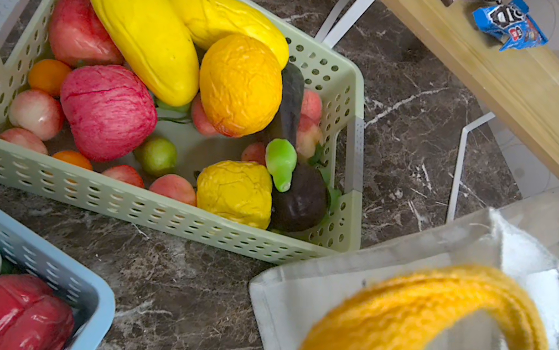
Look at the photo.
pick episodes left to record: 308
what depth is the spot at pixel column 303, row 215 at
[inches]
12.5
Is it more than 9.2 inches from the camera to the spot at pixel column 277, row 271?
yep
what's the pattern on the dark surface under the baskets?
marble-like, with pale veins
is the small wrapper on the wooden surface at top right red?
no, it's mostly blue
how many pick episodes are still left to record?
There are 308 pick episodes left to record.
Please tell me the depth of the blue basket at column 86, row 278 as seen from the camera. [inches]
8.2
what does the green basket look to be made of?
plastic
